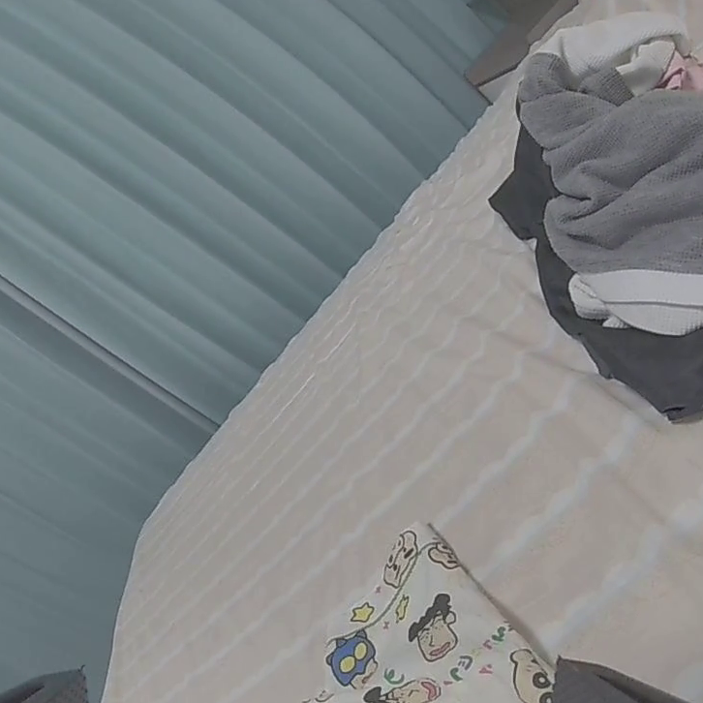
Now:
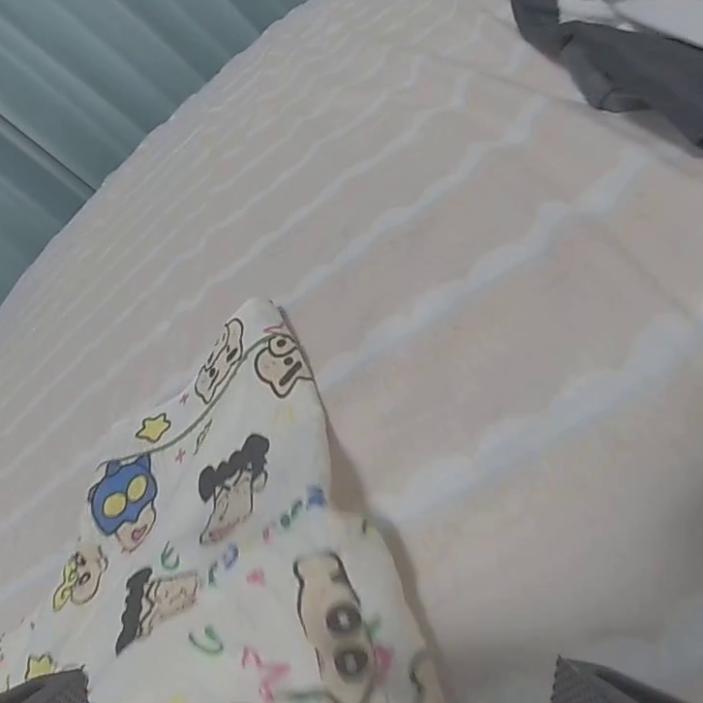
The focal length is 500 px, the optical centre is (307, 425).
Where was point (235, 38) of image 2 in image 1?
[319, 282]
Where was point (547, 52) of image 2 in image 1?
[569, 332]
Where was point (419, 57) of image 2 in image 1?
[484, 331]
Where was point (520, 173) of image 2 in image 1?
[566, 437]
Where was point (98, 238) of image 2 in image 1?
[242, 472]
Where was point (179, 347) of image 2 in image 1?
[354, 569]
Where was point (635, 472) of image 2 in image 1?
[645, 613]
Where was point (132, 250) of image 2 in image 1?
[283, 487]
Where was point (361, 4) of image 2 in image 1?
[424, 264]
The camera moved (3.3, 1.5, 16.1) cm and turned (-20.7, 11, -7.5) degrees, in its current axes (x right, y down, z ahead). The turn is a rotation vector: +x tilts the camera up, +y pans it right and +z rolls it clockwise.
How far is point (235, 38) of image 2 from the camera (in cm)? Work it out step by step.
Same point in image 1: (319, 282)
Lens distortion: too large to triangulate
Depth ≈ 101.5 cm
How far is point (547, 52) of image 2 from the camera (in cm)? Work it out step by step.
Same point in image 1: (569, 332)
Lens distortion: too large to triangulate
Depth ≈ 23.1 cm
